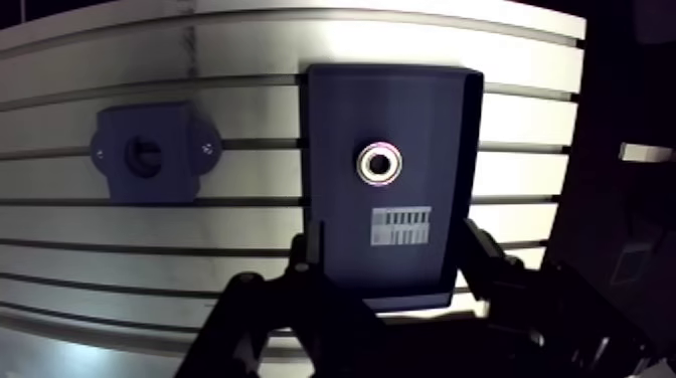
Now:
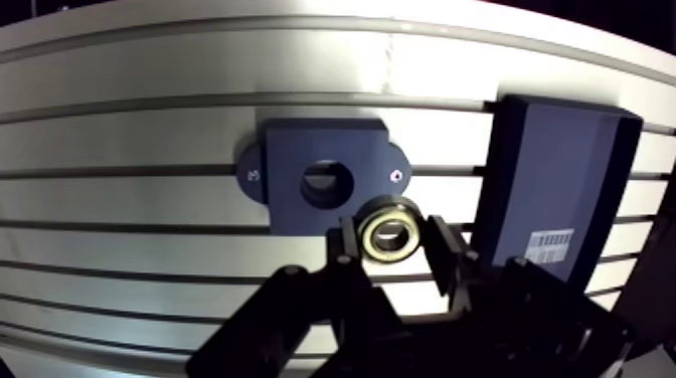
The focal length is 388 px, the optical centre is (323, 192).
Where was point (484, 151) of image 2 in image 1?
[296, 123]
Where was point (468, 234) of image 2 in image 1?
[300, 210]
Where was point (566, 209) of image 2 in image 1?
[415, 184]
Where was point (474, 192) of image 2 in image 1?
[294, 165]
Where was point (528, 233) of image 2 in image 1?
[368, 209]
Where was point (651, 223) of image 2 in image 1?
[555, 205]
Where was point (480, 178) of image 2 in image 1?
[297, 150]
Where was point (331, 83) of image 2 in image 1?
[149, 74]
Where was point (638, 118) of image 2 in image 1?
[477, 74]
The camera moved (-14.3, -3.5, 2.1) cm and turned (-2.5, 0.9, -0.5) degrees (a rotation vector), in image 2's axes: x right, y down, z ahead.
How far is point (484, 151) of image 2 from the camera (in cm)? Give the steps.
Match in image 1: (296, 123)
Lens distortion: too large to triangulate
Estimated depth ≈ 26.6 cm
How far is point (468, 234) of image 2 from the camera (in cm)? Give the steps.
Match in image 1: (300, 210)
Lens distortion: too large to triangulate
Estimated depth ≈ 30.3 cm
